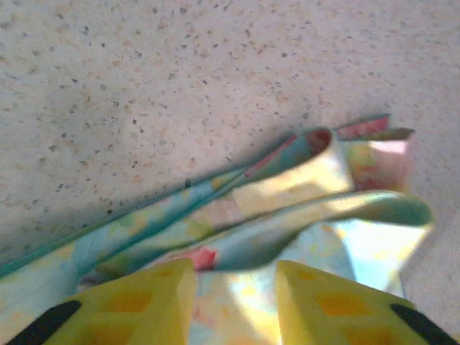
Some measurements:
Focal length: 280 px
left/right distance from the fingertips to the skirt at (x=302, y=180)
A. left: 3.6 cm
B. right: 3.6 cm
B

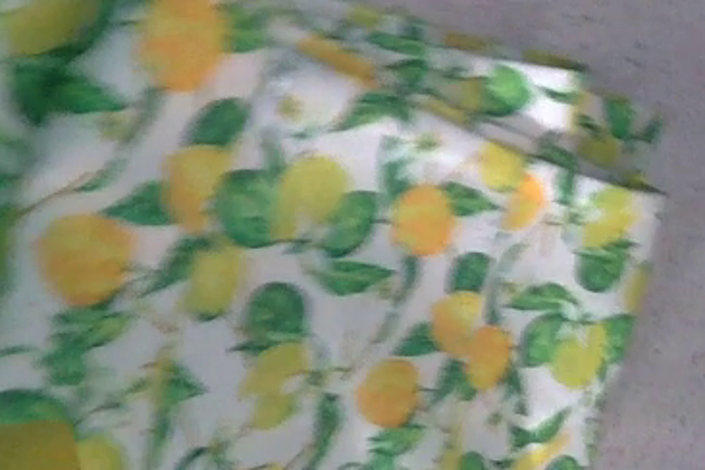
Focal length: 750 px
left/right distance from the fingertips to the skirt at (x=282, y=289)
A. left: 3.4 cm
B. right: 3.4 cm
A

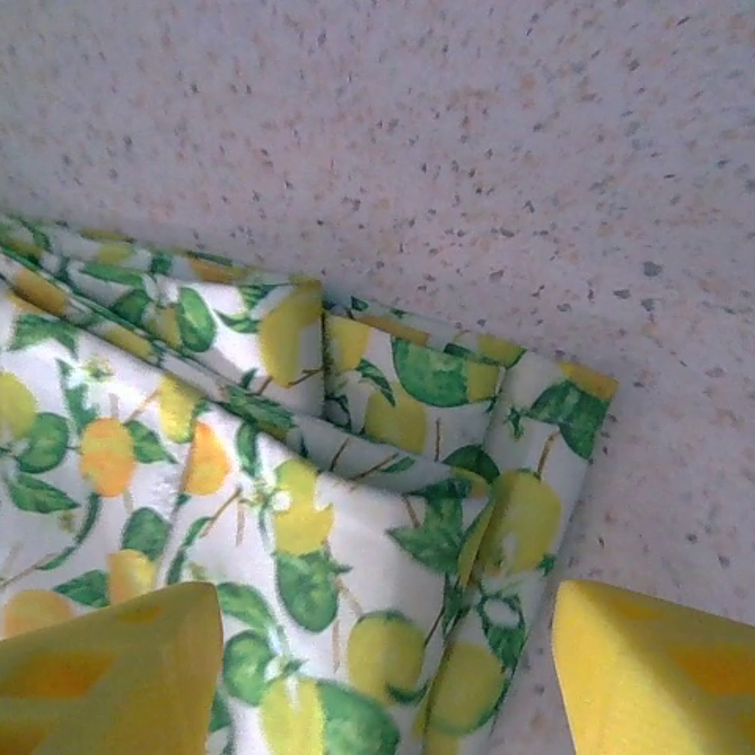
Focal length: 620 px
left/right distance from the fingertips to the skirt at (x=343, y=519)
left: 0.8 cm

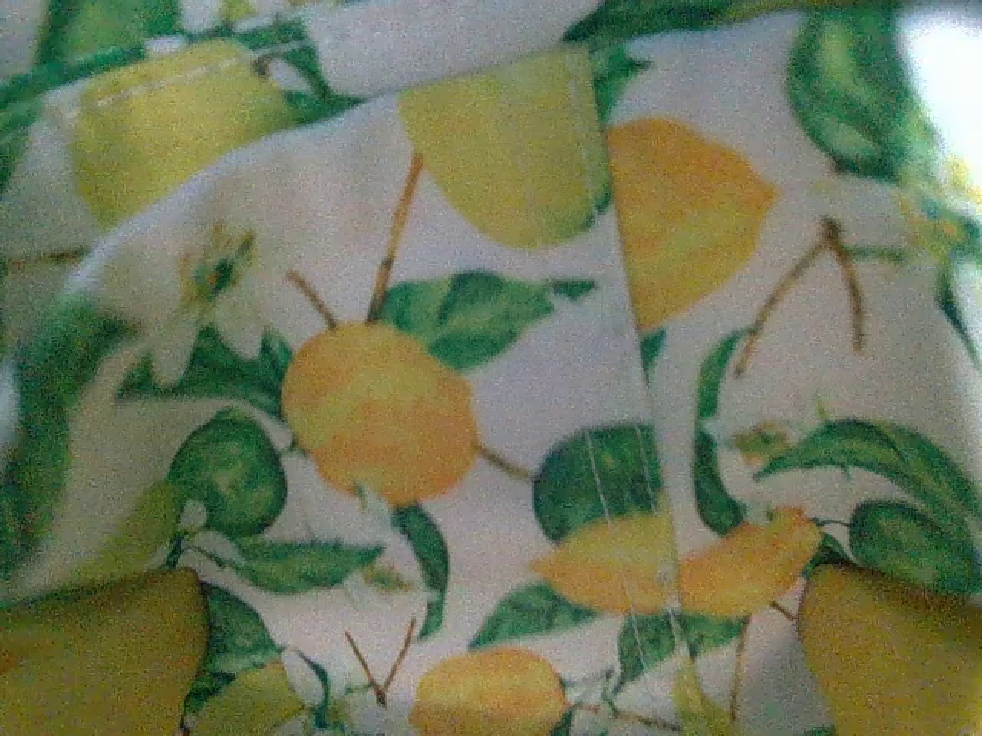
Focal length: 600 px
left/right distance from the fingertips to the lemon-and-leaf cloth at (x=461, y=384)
left: 0.6 cm

